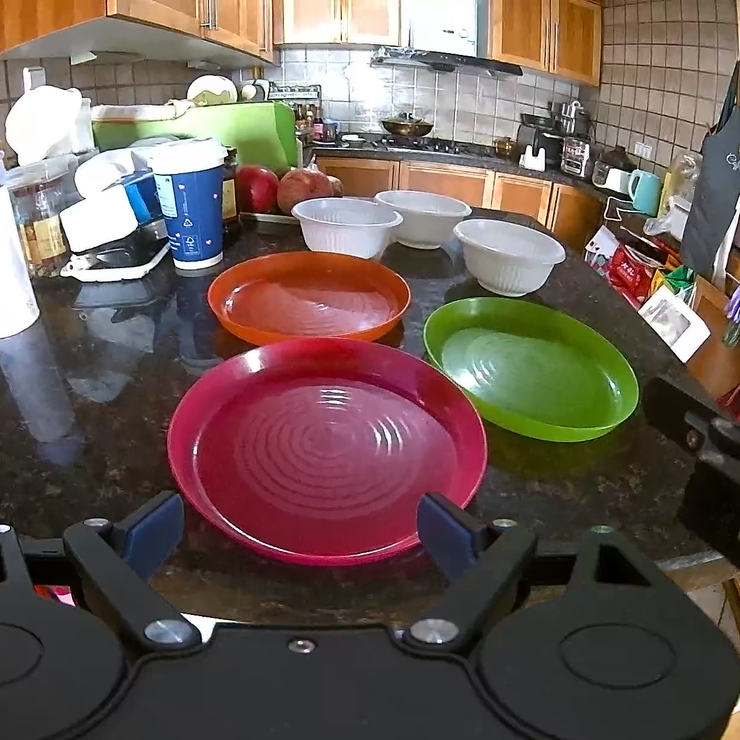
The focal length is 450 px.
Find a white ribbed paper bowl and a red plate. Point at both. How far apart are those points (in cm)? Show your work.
White ribbed paper bowl: at (357, 227), depth: about 47.3 cm
Red plate: at (310, 448), depth: about 28.9 cm
Gap across the image: about 22.6 cm
Depth gap = 47.3 - 28.9 = 18.4 cm
Distance = sqrt(gap across the image^2 + depth gap^2) = sqrt(22.6^2 + 18.4^2) = 29.1 cm
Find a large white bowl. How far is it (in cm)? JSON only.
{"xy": [511, 260], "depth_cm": 42.2}
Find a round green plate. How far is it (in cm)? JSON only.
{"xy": [539, 374], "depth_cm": 35.4}
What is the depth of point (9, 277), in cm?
39.8
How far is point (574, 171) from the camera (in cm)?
230.1
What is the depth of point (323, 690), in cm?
4.9
